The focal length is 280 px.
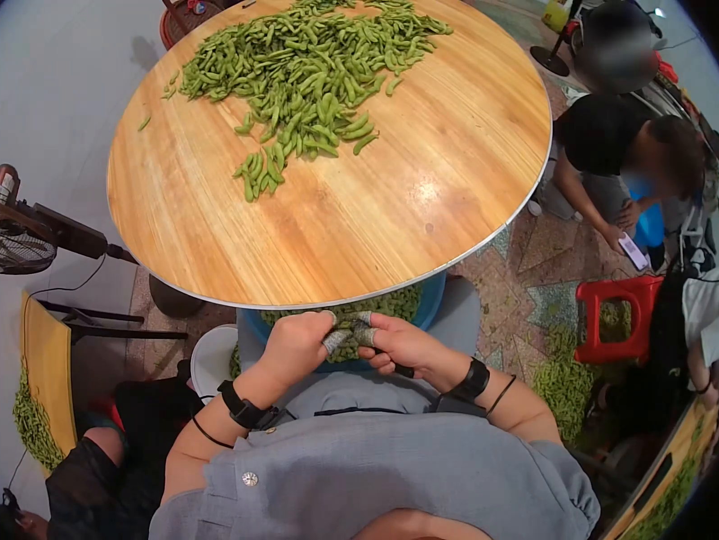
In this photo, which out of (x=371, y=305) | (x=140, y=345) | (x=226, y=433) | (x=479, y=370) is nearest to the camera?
(x=226, y=433)

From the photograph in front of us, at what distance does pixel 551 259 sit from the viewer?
109.9cm

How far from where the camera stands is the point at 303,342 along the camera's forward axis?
0.309 meters

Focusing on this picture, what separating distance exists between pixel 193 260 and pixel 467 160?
46.5cm

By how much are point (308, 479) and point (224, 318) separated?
1123mm

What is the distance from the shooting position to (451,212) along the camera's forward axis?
377mm

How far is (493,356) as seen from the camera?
1043 mm

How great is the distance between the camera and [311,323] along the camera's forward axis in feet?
1.056

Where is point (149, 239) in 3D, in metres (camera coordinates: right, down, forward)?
(-0.388, -0.053, 0.400)

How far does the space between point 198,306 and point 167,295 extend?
212 mm

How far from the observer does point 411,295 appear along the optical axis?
1.832 feet

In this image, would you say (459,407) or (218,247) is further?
(218,247)

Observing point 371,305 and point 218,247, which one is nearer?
point 218,247

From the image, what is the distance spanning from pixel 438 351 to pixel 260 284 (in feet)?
0.835

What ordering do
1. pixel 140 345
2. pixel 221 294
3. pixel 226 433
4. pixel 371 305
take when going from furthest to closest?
pixel 140 345
pixel 371 305
pixel 221 294
pixel 226 433

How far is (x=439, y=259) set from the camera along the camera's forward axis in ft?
1.203

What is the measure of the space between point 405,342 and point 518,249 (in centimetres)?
104.8

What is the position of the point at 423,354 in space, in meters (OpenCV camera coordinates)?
(0.079, 0.102, 0.318)

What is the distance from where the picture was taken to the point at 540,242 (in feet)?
3.658

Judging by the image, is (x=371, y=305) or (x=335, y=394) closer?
(x=335, y=394)

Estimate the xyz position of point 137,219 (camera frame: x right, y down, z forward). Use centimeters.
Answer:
(-44.5, -9.7, 41.4)

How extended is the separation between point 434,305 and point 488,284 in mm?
731

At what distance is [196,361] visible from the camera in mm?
757
